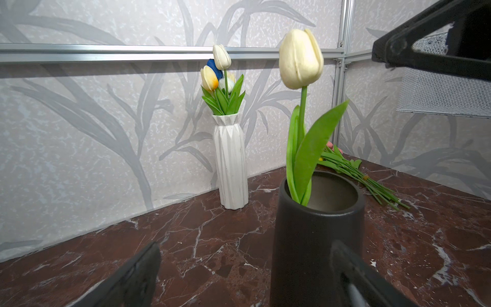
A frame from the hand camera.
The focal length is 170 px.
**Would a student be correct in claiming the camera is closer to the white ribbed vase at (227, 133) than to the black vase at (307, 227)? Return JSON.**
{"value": "no"}

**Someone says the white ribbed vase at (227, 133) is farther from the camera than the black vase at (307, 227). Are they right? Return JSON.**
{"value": "yes"}

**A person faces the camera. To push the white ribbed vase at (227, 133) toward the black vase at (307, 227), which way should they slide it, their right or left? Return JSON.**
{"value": "left"}

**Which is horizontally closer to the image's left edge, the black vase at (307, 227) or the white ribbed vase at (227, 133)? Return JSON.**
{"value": "the white ribbed vase"}

